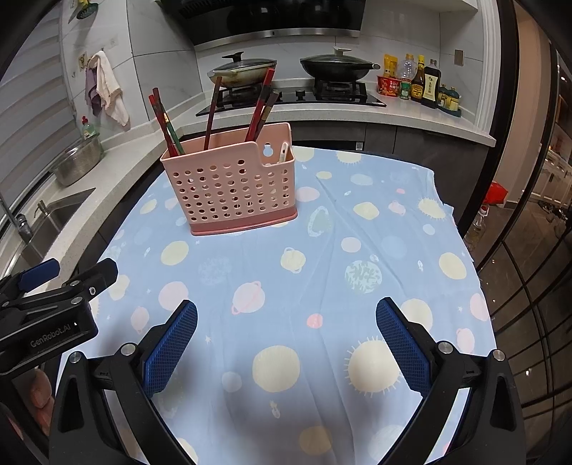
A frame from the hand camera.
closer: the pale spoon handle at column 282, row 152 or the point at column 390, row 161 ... the pale spoon handle at column 282, row 152
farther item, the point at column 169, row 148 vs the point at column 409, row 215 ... the point at column 409, row 215
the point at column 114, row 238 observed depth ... 36.4 cm
